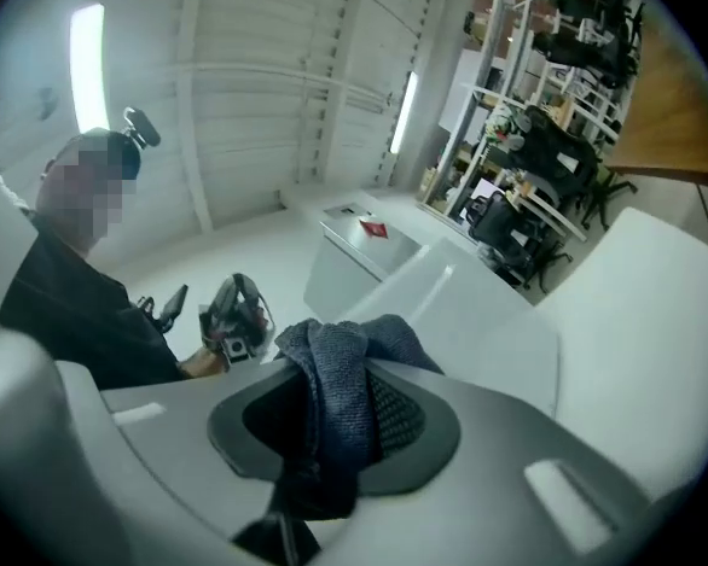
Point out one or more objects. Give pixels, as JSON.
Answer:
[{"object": "cloth", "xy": [338, 380]}, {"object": "microwave", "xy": [458, 296]}]

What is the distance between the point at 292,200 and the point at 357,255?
143.1 cm

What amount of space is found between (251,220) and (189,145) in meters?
0.930

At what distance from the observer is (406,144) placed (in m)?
2.715

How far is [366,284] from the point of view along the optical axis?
739 mm

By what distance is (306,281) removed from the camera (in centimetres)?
133.9

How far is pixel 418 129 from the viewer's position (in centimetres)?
246.1

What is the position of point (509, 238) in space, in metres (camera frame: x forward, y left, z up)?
(1.359, -1.408, 0.373)

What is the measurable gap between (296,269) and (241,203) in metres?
1.052

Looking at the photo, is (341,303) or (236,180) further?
(236,180)

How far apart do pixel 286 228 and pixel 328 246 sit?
110.1cm

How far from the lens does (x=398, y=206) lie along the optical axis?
252.3 cm

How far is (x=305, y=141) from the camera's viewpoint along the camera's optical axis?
64.28 inches

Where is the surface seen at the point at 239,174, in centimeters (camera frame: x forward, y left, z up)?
(138.6, 109.3, 104.0)

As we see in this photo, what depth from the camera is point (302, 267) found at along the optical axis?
1.418 meters

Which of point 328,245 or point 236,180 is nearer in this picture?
point 328,245

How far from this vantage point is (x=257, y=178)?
1555 mm

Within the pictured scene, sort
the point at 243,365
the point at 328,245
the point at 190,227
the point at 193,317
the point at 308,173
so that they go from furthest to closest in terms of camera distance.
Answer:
the point at 308,173, the point at 190,227, the point at 193,317, the point at 328,245, the point at 243,365
